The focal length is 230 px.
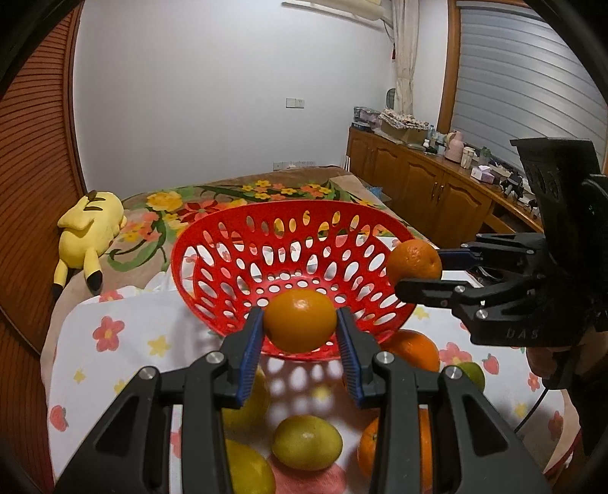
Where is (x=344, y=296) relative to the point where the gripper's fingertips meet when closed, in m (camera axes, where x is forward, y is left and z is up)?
(0.161, -0.055, -0.022)

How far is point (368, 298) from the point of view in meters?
0.25

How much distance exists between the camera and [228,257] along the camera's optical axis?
295mm

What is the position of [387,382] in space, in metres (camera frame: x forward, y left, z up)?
(0.066, -0.029, -0.044)

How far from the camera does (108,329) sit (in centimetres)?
21.4

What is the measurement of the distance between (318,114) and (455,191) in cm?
139.5

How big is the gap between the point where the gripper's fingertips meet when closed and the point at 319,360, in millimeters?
39

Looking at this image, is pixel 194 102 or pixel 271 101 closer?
pixel 194 102

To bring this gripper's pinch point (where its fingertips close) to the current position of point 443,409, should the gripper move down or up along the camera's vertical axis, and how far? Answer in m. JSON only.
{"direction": "down", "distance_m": 0.017}

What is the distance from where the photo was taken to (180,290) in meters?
0.16

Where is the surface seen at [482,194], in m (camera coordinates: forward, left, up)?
(1.017, -1.043, 0.333)

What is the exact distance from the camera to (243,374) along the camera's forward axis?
2.87 inches

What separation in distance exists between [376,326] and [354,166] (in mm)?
2233

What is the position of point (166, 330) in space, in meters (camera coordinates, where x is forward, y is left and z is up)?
(0.236, 0.162, -0.094)

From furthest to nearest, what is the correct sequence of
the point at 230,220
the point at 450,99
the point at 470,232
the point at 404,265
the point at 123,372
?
the point at 450,99 > the point at 470,232 > the point at 230,220 > the point at 123,372 > the point at 404,265

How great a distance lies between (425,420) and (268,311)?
14.1 cm

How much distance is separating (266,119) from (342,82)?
816 millimetres

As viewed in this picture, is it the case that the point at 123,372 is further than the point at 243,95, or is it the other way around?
the point at 243,95

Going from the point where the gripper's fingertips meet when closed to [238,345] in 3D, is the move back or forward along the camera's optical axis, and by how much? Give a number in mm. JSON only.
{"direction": "back", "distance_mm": 44}

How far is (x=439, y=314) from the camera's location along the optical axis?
0.29m

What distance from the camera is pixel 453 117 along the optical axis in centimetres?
142.0

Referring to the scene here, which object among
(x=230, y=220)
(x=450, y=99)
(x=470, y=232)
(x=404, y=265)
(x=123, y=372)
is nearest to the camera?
(x=404, y=265)

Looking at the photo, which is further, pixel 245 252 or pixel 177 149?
pixel 177 149

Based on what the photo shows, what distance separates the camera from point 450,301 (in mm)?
116

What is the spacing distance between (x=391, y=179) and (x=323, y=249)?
66.14 inches

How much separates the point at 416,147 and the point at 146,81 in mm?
2181

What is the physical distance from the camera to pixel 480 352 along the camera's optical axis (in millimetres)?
230
